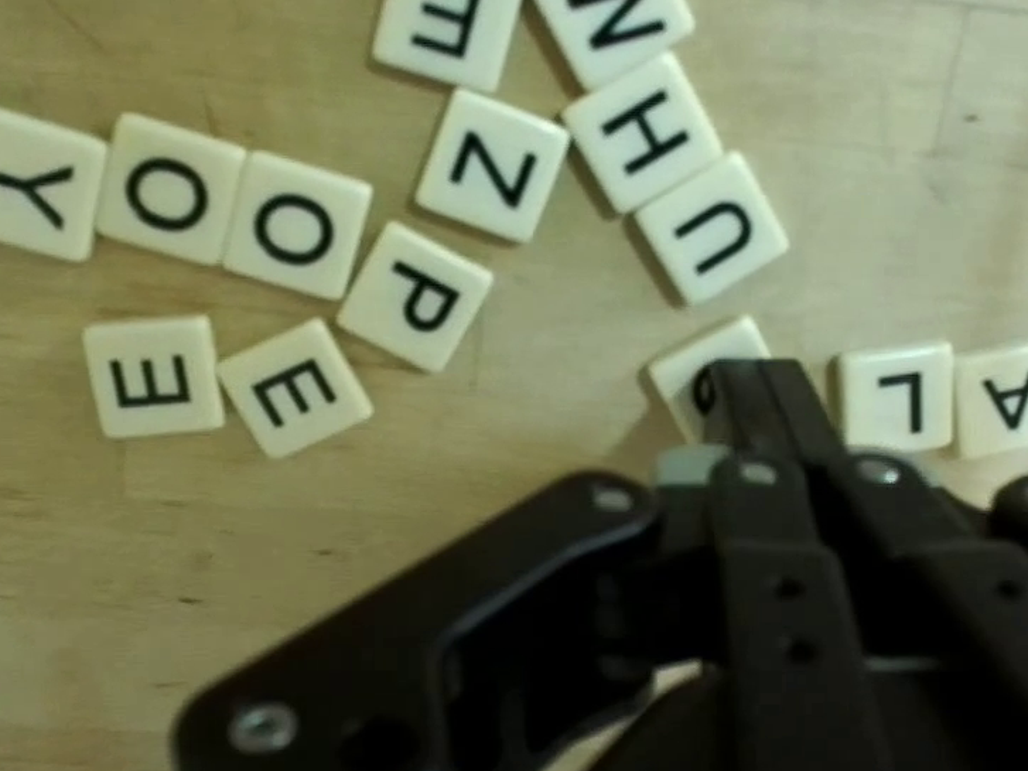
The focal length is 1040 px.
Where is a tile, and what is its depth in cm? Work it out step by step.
Location: (30, 180)
Edge pixels: (16, 247), (48, 124)
Apparent span = sqrt((48 - 16)^2 + (247 - 124)^2) = 127 px
Physical span: about 1.9 cm
Distance = focal length * physical span / apparent span = 1040 * 1.9 / 127 = 15.6 cm
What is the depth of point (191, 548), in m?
0.175
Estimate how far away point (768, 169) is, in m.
0.164
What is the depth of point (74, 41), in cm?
14.9
